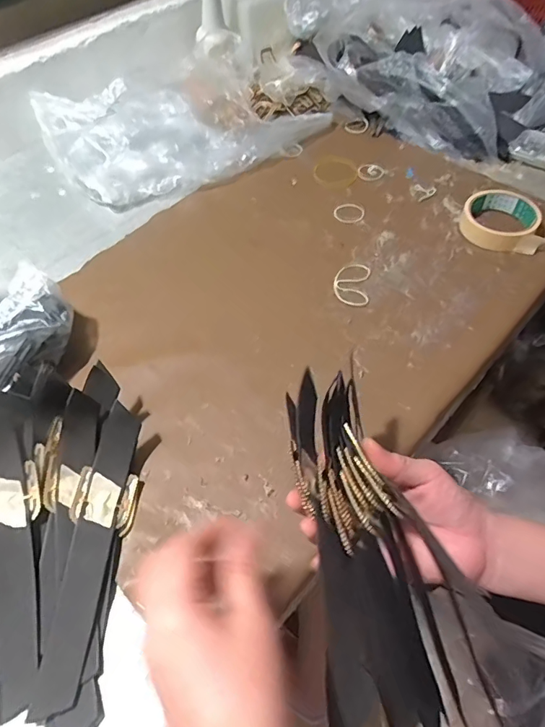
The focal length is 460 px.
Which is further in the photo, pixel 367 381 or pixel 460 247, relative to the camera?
pixel 460 247

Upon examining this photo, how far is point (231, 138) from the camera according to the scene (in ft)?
2.305

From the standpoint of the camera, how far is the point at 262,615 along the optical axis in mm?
251

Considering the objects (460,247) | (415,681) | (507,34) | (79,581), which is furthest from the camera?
(507,34)

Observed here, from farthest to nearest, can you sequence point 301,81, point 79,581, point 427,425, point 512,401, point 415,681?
point 512,401, point 301,81, point 427,425, point 79,581, point 415,681

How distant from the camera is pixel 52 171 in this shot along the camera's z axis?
2.403ft

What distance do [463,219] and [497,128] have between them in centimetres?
21.8

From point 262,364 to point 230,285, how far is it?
0.121 metres

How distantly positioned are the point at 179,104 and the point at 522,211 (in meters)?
0.528

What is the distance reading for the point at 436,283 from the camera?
54.4 cm

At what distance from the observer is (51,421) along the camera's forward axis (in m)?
0.412

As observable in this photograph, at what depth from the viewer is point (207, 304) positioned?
0.530 m

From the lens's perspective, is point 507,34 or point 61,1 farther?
point 61,1

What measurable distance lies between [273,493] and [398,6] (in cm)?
81.6

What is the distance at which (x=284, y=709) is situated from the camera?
0.724ft

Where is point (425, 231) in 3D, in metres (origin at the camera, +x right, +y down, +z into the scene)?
(0.201, -0.174, 0.601)

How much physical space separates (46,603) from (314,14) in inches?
39.06

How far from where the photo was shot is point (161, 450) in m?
0.434

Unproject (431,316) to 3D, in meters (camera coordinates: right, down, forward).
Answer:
(0.179, -0.053, 0.515)

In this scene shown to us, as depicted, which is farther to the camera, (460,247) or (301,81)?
(301,81)

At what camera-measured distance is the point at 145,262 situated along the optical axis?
23.17 inches

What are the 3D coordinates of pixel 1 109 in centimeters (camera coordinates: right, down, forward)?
(-43.3, -40.5, 72.7)

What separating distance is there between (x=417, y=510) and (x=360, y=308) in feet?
0.833
